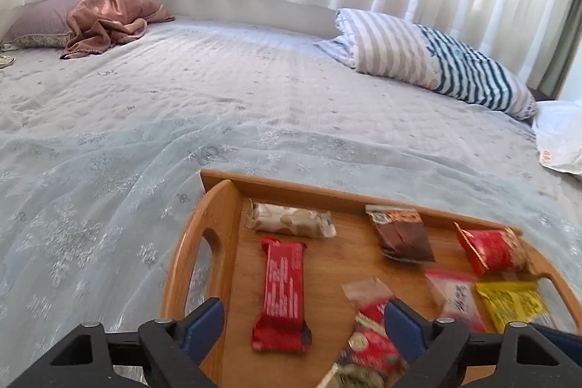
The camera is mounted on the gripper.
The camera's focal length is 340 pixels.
Should a gripper that must stay clear of the yellow pack seen at (509, 303) avoid moving left from the brown pack seen at (403, 234), as seen by the camera?
(A) no
(B) yes
=> (A) no
Sweeping a sheet leftward across the whole view, which ends up covered last: the yellow pack seen at (509, 303) or the pale nougat pack seen at (290, 218)?
(A) the yellow pack
(B) the pale nougat pack
=> (B) the pale nougat pack
Which vertical edge of the frame is not the closest one to the striped pillow seen at (434, 57), left or right?
(A) right
(B) left
=> (B) left
With sorted(objs, key=lambda o: o.x), would the red bag seen at (492, 247) appear before or after a detection at the image's centre column?
(A) before
(B) after
=> (B) after
